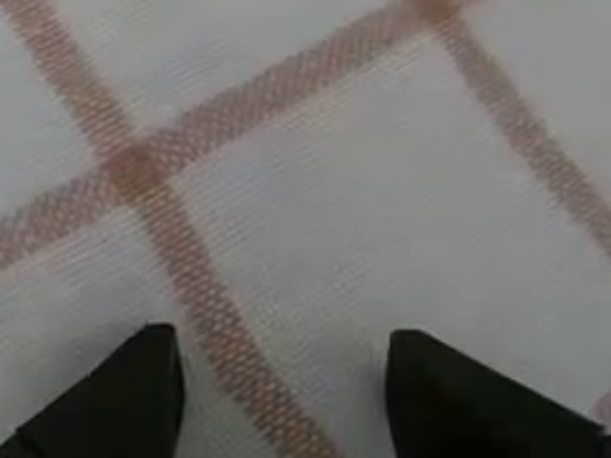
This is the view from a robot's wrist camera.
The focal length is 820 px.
I want to know how far the cloth at 157,26 is from point 134,44.
0.4 cm
I want to know how far point 172,366 is from point 516,393.
1. 4.0 cm 2. 6.6 cm
1. 4.0 cm
I want to know how far point 272,74 is from point 456,338.
1. 4.8 cm 2. 9.3 cm 3. 2.5 cm 4. 1.3 cm
1. 4.8 cm
I want to know how far point 214,1 is from point 582,101.
1. 23.1 cm 2. 3.0 cm 3. 6.0 cm 4. 11.8 cm
3. 6.0 cm
Say whether the cloth at 157,26 is located less than 5 cm from the camera that shot this.
1. No 2. Yes
1. No
